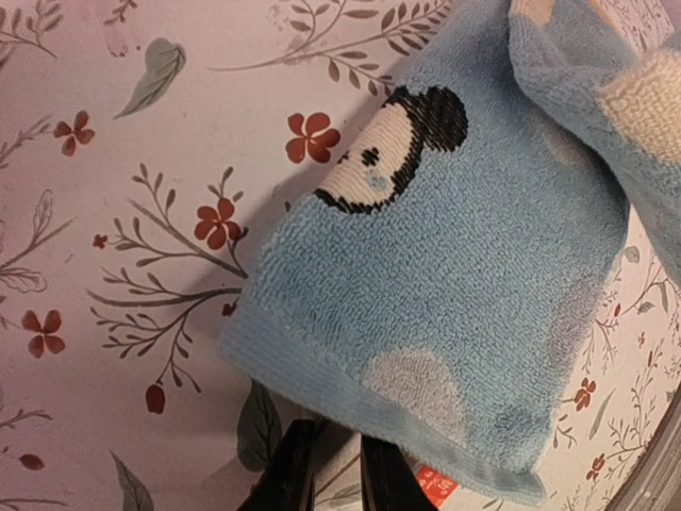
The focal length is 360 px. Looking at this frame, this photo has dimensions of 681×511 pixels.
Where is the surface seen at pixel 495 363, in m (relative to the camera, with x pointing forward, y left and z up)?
(0.108, -0.052, -0.037)

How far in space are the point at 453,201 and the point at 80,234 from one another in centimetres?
10.4

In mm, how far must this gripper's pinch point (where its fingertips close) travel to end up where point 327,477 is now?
18

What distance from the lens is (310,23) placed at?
101 mm

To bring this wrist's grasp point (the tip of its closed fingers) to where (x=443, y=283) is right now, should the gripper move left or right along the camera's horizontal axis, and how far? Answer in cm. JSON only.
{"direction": "right", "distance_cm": 3.0}

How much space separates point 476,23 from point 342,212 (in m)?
0.091

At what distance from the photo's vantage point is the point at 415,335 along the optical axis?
0.320ft

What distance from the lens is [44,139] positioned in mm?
75

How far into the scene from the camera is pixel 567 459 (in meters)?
0.136

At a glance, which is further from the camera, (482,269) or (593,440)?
(593,440)

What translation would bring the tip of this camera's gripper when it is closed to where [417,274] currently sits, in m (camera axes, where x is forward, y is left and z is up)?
(0.004, -0.022, 0.045)

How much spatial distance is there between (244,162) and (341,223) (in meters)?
0.031

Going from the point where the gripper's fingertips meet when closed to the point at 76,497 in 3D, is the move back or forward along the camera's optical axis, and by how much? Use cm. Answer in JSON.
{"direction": "back", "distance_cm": 2.3}

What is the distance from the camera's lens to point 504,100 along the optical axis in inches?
4.40

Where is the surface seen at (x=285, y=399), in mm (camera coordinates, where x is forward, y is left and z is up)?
(94, 14, -41)

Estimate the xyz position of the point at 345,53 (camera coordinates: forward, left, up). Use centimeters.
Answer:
(10.5, -0.3, 6.3)

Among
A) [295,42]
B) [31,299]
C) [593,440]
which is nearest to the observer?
[31,299]

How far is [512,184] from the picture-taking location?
0.112 m

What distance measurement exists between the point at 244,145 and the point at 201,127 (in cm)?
1.3

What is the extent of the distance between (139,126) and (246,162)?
1.25 inches

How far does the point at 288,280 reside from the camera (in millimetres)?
83

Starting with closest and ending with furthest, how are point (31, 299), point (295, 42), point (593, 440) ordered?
point (31, 299) → point (295, 42) → point (593, 440)

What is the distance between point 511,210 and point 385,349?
6.3cm

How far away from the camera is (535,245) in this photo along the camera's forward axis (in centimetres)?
11.7

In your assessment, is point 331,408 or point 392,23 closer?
point 331,408

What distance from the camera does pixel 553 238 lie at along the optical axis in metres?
0.120

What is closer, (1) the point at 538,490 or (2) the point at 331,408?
(2) the point at 331,408
